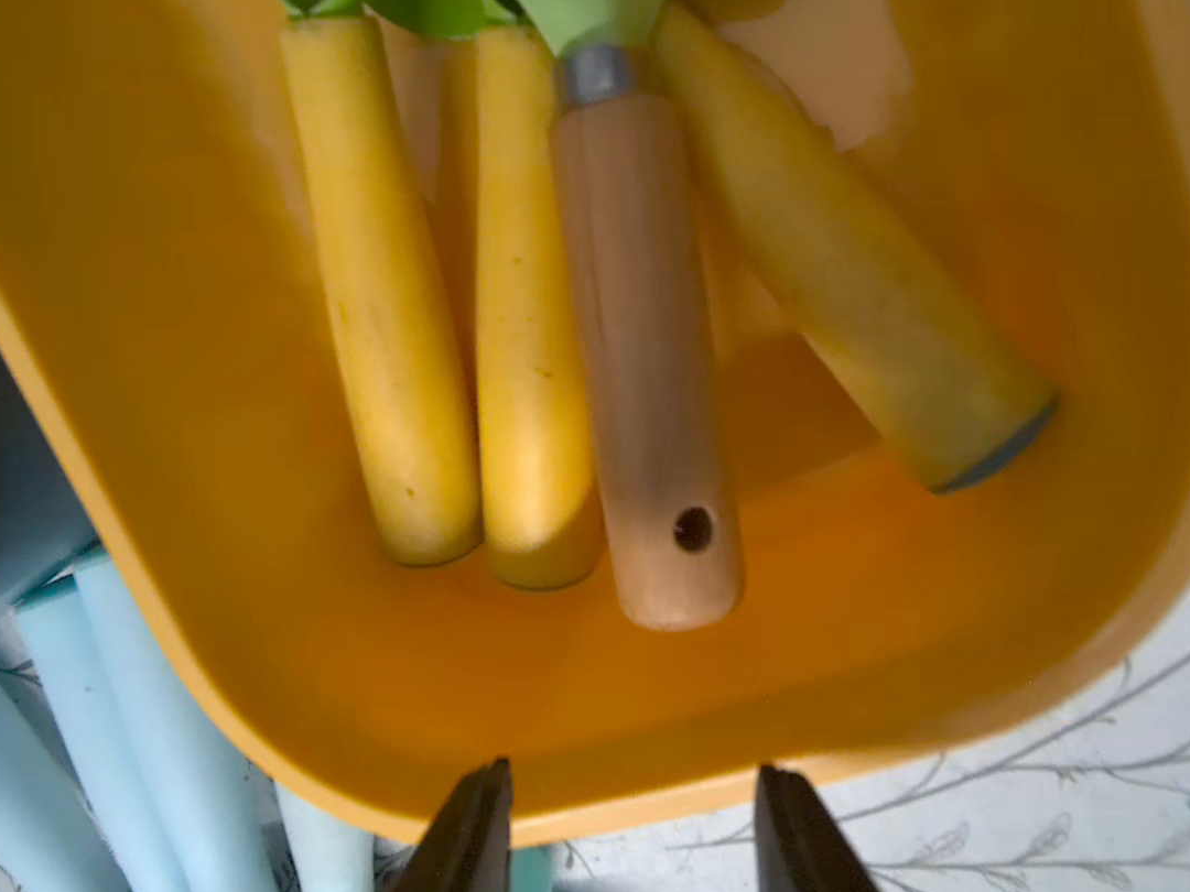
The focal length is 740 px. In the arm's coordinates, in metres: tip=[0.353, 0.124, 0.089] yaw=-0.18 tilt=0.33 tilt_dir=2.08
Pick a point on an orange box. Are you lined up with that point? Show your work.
Orange box: at (1138, 430)
Spot straight below the gripper: (690, 656)
Error right in the picture ≈ 0.059 m
Error up in the picture ≈ 0.045 m
Picture right, in the arm's axes = (cos(yaw), sin(yaw)) = (cos(-0.18), sin(-0.18)) = (0.984, -0.179)
Picture up, in the arm's axes = (-sin(yaw), cos(yaw)) = (0.179, 0.984)
Move = error right × picture right + error up × picture up = 0.059 × (0.984, -0.179) + 0.045 × (0.179, 0.984) = (0.066, 0.034) m
Goal = tip + move = (0.353, 0.124) + (0.066, 0.034) = (0.419, 0.158) m
Distance to move = √(0.066² + 0.034²) = 0.074 m
Lined up (within 0.02 m)? 0.074 ≥ 0.02, so no
